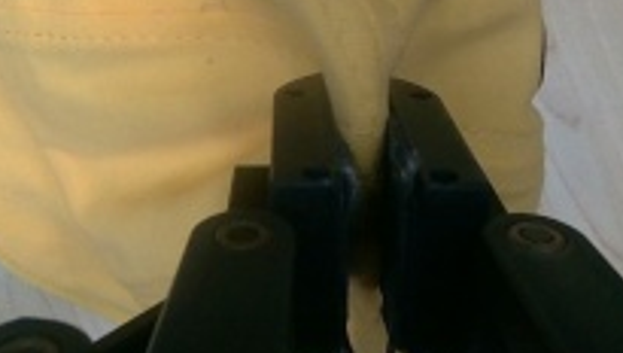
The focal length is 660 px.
What's the as-the-crow-flies distance from the spot at (98,44) to the point at (138,74)? Measure in centimetres.
About 1.0 centimeters.
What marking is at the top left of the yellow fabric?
It has a line of stitching running across it.
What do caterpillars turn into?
Caterpillars turn into butterflies or moths.
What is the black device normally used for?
Gripping and holding objects.
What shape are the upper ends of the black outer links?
Their upper ends are rounded.
Can you measure the point at (199,232) to the point at (357,126)? Measure in centimetres.
Best guess: 3.1 centimeters.
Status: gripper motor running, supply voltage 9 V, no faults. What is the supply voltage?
9 V.
